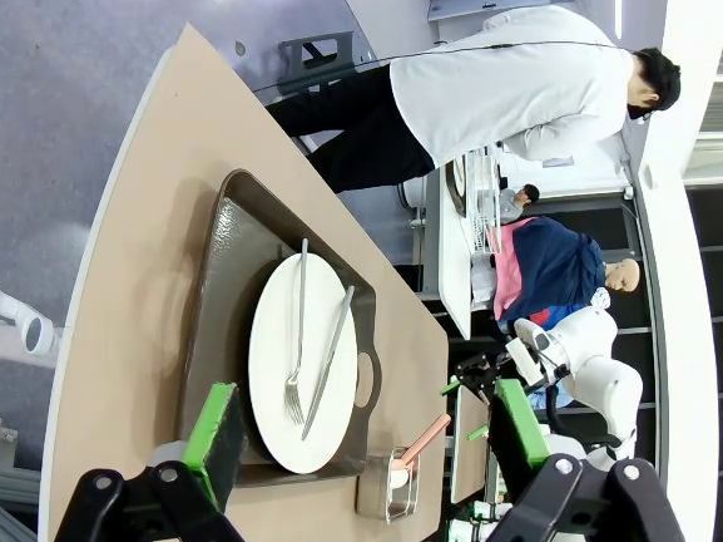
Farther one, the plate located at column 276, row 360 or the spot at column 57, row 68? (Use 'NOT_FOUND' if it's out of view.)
the spot at column 57, row 68
